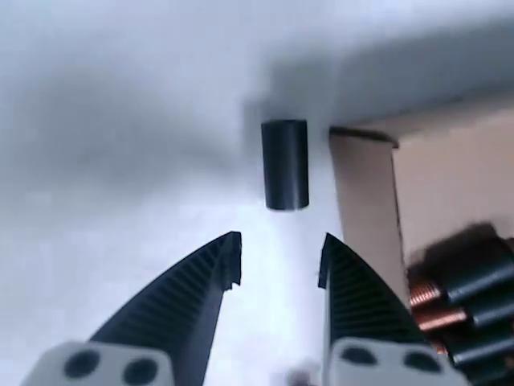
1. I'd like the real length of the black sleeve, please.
Around 3.4 cm, longest side.
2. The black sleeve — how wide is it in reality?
roughly 1.7 cm
